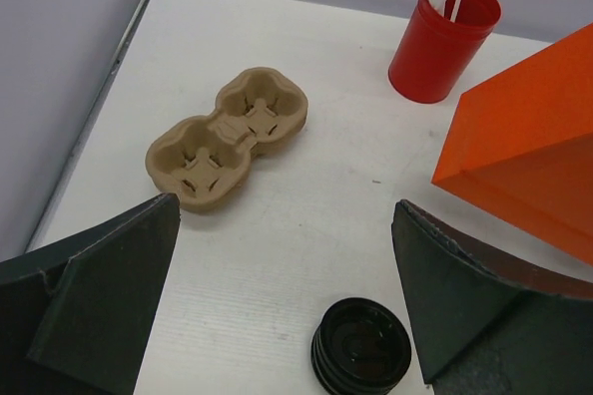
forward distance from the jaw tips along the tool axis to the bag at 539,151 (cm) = 10.4
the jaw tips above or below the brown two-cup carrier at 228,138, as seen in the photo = below
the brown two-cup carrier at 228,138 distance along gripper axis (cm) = 23.2
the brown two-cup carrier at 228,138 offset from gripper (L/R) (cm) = 8.1 to the left
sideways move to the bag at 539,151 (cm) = 17.8 to the right
